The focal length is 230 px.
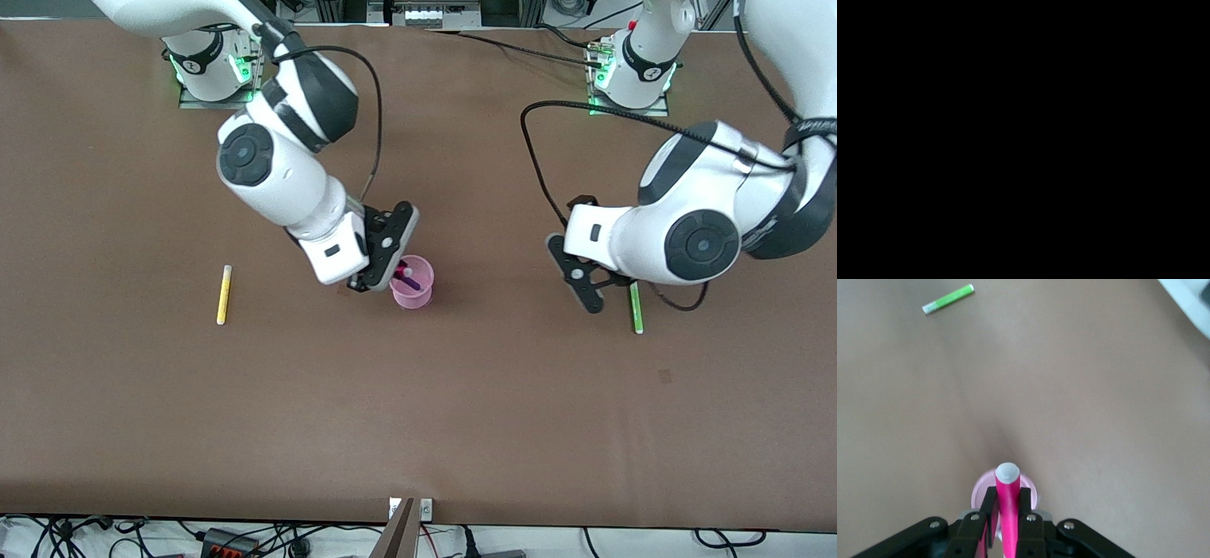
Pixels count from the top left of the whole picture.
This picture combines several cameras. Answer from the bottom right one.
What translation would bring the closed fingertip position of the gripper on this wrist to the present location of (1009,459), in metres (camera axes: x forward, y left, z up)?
(0.258, 0.019, -0.016)

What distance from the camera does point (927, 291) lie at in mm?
554

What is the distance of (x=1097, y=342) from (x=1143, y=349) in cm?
8.9

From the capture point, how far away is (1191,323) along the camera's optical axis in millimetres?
441

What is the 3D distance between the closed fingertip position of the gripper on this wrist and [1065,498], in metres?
0.255

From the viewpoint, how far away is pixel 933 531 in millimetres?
105

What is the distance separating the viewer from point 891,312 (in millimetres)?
551

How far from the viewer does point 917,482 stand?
432 millimetres

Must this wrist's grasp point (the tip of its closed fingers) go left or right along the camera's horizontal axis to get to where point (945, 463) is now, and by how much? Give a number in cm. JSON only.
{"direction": "left", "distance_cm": 14.4}

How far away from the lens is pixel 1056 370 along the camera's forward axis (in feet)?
1.490

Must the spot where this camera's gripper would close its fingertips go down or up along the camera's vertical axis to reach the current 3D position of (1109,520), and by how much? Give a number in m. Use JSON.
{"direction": "down", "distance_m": 0.111}

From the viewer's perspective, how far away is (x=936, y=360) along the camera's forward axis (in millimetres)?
498

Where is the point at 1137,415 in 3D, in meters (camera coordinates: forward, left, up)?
(0.411, -0.206, 0.006)

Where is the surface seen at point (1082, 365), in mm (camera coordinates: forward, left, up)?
(450, -115, 107)

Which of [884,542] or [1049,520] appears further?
[1049,520]

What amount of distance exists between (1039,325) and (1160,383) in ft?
0.879

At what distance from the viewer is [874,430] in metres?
0.473

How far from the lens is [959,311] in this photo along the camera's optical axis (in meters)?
0.525

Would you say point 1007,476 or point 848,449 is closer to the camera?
point 1007,476

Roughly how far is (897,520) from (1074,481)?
0.337m

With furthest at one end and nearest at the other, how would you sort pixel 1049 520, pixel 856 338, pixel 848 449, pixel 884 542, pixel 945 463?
1. pixel 856 338
2. pixel 848 449
3. pixel 945 463
4. pixel 1049 520
5. pixel 884 542

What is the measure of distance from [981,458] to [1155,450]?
0.313m

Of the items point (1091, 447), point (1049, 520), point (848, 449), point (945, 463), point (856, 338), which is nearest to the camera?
point (1049, 520)

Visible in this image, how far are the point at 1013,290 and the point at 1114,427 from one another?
1.254 ft

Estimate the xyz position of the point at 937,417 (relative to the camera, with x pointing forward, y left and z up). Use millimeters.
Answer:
(462, 178, 5)

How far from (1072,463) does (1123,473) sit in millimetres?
87

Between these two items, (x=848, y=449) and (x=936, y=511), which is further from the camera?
(x=848, y=449)
